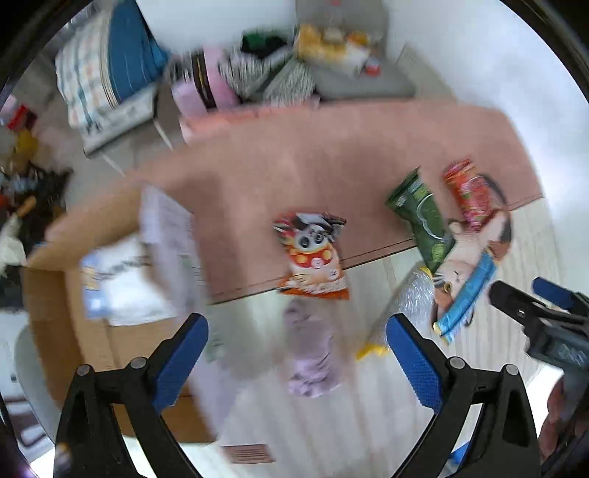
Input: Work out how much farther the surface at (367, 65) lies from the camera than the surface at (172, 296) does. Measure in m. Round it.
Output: 0.43 m
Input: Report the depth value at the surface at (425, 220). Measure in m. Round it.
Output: 0.23 m
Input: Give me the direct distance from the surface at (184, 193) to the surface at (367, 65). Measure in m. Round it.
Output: 0.80 m
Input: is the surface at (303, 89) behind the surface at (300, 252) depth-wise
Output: Yes
